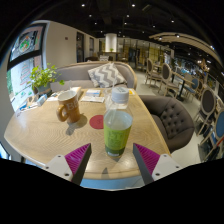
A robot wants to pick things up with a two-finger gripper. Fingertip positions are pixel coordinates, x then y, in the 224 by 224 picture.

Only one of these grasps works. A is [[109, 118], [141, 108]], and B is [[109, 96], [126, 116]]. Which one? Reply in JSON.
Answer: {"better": "B", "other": "slips"}

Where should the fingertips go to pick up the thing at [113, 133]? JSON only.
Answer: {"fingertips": [[104, 106], [133, 108]]}

